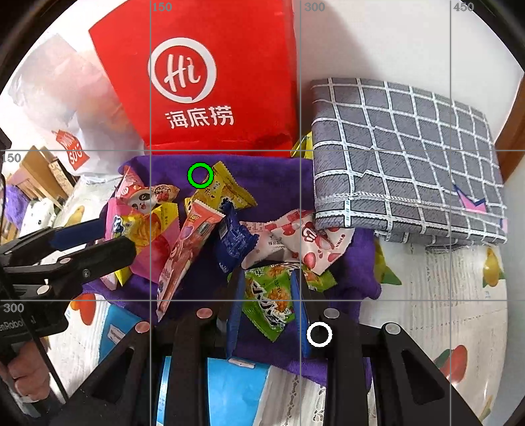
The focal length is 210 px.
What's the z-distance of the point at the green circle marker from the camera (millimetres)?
approx. 271 millimetres
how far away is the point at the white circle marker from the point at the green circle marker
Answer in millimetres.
approx. 249 millimetres
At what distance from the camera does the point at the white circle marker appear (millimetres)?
approx. 69 millimetres
